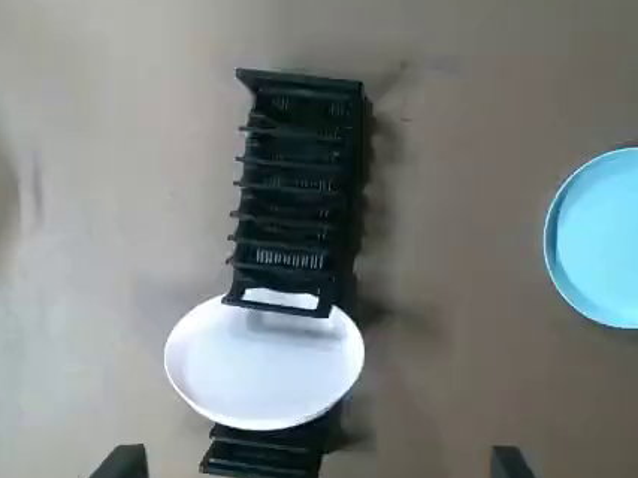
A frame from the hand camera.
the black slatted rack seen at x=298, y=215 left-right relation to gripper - Left.
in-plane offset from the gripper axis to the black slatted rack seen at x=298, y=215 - 0.05 m to the left, 0.04 m up.
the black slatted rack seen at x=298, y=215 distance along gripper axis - 0.43 m.
